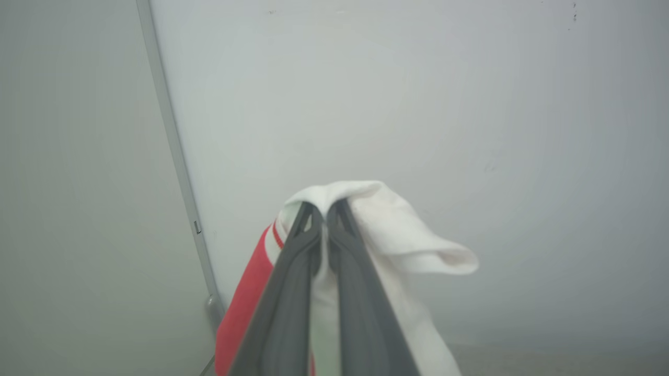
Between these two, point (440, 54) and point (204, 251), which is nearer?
point (440, 54)

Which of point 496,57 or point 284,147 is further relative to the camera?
point 284,147

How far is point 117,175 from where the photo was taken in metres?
0.46

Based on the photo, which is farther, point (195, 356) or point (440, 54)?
point (195, 356)

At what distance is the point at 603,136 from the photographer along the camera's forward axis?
40.3 centimetres

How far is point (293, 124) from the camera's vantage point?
1.795 ft

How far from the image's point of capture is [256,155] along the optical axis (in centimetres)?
59.0

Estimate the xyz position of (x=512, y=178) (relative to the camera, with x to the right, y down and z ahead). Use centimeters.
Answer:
(32.9, -0.2, 45.7)

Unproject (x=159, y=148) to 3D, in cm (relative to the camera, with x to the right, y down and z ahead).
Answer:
(-37.0, -6.8, 54.1)

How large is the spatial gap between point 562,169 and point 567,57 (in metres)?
0.19

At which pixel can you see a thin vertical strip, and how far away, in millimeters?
(178, 161), 590 millimeters

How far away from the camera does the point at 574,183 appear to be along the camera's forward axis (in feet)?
1.41

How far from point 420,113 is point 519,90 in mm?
164

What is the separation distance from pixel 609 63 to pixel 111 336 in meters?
0.98

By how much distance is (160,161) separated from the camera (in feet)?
1.78

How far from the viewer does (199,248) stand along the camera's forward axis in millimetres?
655

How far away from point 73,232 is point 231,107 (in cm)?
36.3

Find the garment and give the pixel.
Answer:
(396,229)

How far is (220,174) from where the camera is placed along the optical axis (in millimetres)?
632
